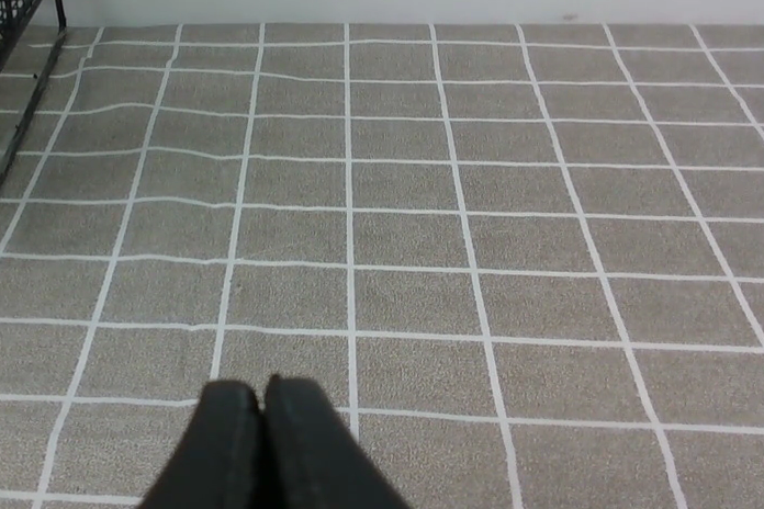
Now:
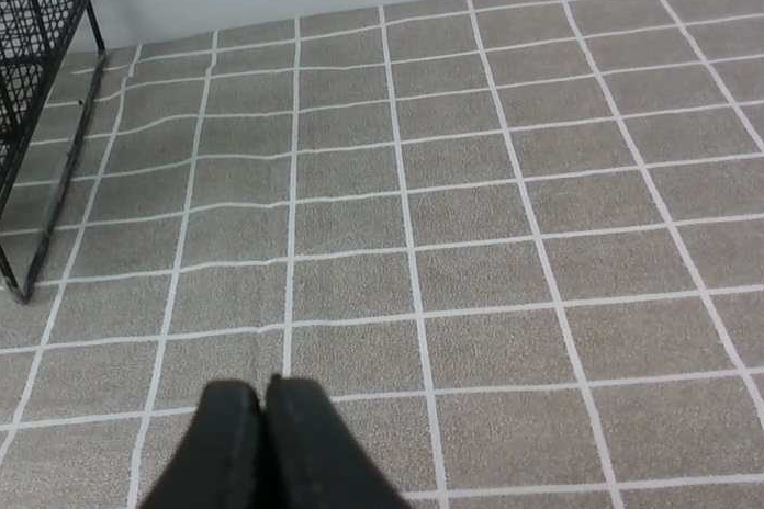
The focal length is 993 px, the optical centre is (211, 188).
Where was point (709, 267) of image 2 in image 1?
[635, 321]
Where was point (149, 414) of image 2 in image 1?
[71, 399]
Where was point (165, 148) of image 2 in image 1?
[116, 134]
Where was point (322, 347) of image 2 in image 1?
[252, 353]
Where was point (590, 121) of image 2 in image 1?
[535, 164]
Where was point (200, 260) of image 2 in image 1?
[139, 251]
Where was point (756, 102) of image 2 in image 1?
[695, 168]
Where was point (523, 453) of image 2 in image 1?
[437, 481]
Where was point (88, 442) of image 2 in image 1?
[5, 420]
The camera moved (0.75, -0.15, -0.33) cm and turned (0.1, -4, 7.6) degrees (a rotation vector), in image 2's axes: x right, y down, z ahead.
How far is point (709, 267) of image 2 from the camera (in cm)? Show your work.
In image 1: (635, 321)
Lens distortion: small
Corrected for the turn = (635, 321) rotated by (-0.1, 4, -7.6) degrees = (734, 263)
Shift in x = 734 - 709 = 25 px
Pixels from centre = 734 - 211 = 523 px
Depth = (focal length × move right - pixels from centre × move ahead) / shift = (993 × 0.75 - 523 × (-0.33)) / 25 = (744.75 - (-172.59)) / 25 = 917.34 / 25 = 36.7 cm
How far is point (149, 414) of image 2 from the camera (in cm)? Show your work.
In image 1: (71, 399)
Lens distortion: small
Corrected for the turn = (71, 399) rotated by (-0.1, 4, -7.6) degrees = (170, 411)
Shift in x = 170 - 149 = 21 px
Pixels from centre = 170 - 211 = -41 px
Depth = (focal length × move right - pixels from centre × move ahead) / shift = (993 × 0.75 - (-41) × (-0.33)) / 21 = (744.75 - 13.53) / 21 = 731.22 / 21 = 34.8 cm
